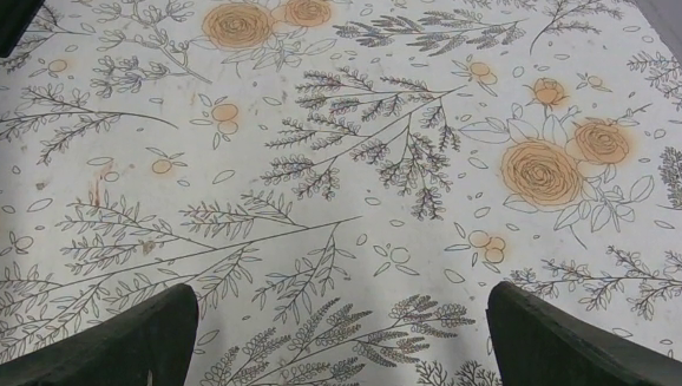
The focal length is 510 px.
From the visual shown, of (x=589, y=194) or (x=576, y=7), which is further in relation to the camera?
(x=576, y=7)

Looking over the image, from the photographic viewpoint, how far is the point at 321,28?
29.6 centimetres

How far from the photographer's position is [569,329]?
102 mm

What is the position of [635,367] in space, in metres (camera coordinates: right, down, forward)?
(0.049, 0.029, 0.082)

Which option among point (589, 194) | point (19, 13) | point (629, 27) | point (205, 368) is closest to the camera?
point (205, 368)

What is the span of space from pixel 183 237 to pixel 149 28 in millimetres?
136

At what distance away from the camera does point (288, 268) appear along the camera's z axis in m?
0.211

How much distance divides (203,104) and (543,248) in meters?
0.176

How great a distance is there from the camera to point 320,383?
18.6 cm

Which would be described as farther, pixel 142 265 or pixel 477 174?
pixel 477 174

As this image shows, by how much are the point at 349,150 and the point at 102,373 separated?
0.566 feet

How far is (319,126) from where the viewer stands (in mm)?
255

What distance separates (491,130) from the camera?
260mm

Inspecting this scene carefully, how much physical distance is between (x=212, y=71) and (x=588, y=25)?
0.220 meters

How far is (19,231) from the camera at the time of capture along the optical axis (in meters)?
0.215

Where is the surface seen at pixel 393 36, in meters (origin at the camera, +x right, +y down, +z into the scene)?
(0.030, -0.088, 0.296)

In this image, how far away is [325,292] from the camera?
0.206 m

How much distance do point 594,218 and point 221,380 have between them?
0.177 m

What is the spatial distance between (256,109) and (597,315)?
18.3 centimetres

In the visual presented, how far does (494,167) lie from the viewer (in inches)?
9.70

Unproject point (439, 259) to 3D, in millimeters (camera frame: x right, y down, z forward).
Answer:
(42, 28, 217)

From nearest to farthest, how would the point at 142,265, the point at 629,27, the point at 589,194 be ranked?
the point at 142,265 → the point at 589,194 → the point at 629,27

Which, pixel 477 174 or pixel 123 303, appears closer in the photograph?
pixel 123 303
